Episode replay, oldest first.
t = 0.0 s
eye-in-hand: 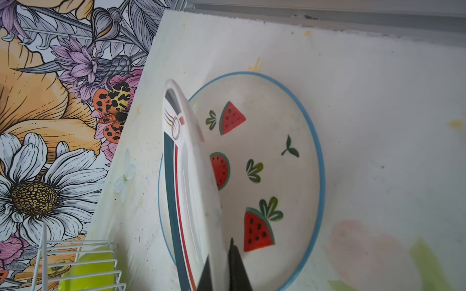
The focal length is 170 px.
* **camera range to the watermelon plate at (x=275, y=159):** 148 mm
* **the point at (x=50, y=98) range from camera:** 337 mm
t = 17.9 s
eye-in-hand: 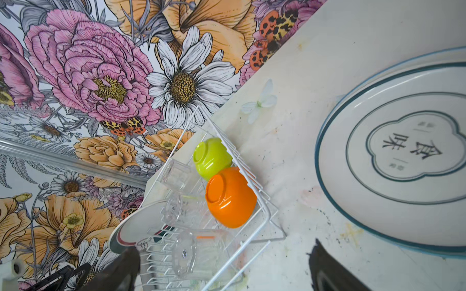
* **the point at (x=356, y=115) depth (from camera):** 251 mm
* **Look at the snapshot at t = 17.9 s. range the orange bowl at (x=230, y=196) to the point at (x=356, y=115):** 216 mm
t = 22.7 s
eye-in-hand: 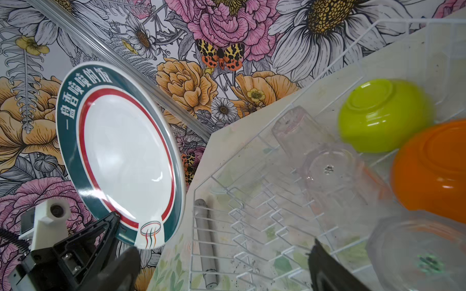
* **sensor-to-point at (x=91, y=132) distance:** 205 mm
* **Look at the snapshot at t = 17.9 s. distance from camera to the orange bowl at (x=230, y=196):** 293 mm
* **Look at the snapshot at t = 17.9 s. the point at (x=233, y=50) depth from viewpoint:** 480 mm
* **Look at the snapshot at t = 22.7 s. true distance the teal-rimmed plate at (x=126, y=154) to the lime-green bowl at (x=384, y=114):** 328 mm
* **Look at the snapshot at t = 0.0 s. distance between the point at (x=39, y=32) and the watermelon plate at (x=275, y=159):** 449 mm
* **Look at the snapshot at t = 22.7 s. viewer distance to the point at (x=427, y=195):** 172 mm
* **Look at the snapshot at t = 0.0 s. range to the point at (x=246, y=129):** 173 mm
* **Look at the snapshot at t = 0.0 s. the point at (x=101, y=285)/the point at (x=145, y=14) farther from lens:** the point at (x=145, y=14)
